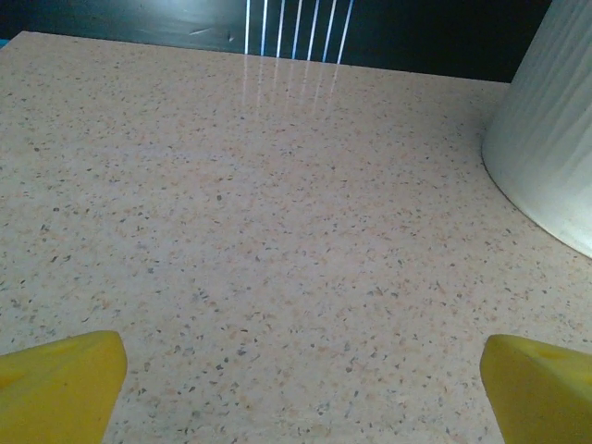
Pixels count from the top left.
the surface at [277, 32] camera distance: 403 millimeters
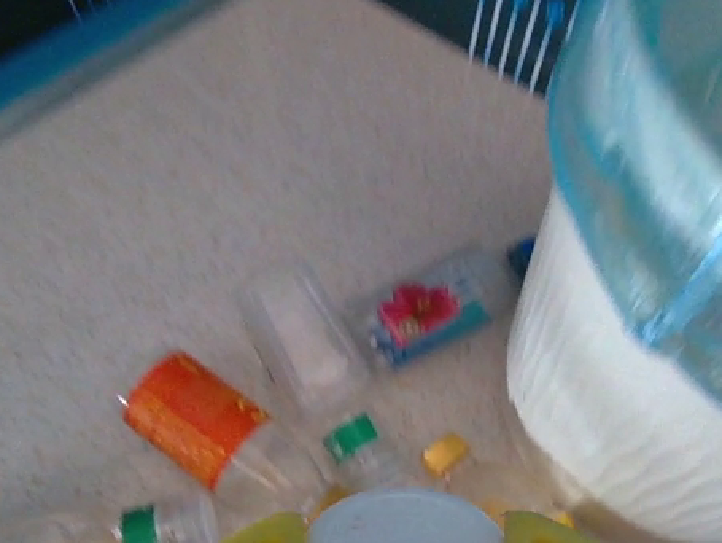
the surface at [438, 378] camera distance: 448 millimeters
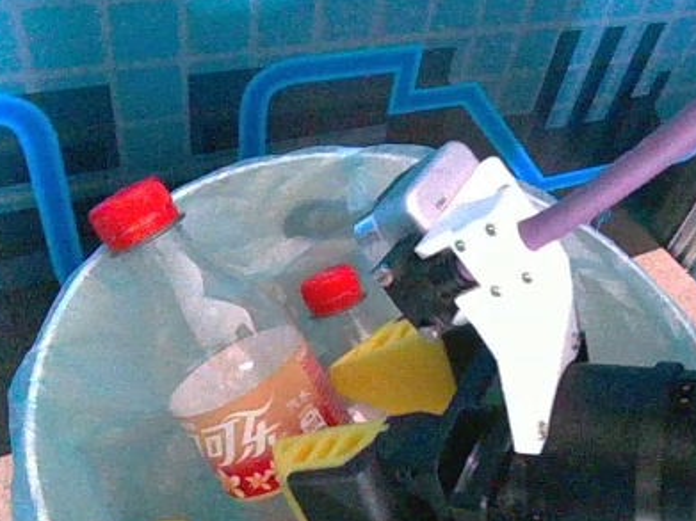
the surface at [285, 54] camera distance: 401 millimeters
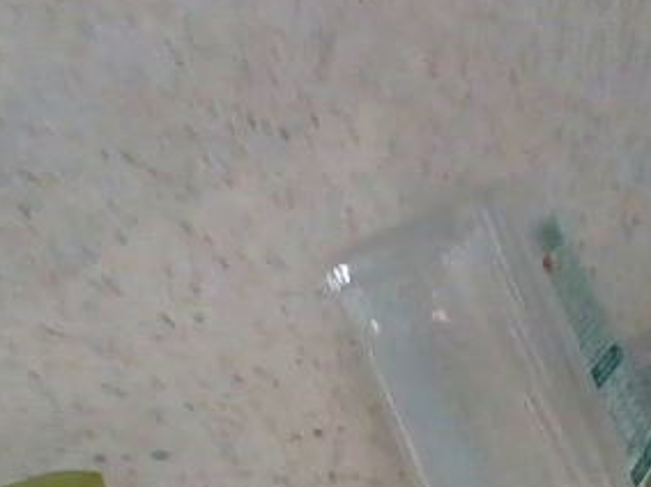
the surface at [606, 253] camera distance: 298 millimeters
